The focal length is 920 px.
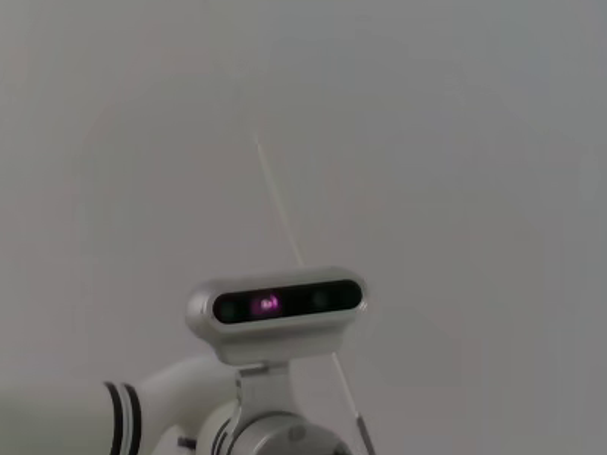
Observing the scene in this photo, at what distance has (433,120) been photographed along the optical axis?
2.594ft

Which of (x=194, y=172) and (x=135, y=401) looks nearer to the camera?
(x=135, y=401)

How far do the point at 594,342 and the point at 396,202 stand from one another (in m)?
0.205

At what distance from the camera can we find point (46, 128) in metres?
0.749

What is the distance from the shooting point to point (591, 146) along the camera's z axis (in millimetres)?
808

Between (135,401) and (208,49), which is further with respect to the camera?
(208,49)

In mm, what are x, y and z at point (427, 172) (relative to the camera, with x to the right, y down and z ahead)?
(105, -47, 786)

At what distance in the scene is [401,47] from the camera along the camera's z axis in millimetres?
791

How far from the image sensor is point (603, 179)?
807mm

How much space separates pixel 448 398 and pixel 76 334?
1.026ft

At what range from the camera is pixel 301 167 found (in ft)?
2.534

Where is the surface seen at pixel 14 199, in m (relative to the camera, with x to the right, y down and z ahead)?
(-0.236, -0.023, 0.744)

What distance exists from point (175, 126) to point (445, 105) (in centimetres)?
23.2

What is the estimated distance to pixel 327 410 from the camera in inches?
30.09

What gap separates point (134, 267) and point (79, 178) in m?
0.086

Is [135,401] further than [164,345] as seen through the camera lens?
No

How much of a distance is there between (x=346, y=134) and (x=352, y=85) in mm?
42

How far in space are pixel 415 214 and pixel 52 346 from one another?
320 mm

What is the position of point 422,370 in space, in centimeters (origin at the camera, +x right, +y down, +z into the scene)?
(10.0, 12.0, 77.7)

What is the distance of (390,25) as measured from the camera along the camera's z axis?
0.791 metres

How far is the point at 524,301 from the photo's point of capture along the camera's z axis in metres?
0.790
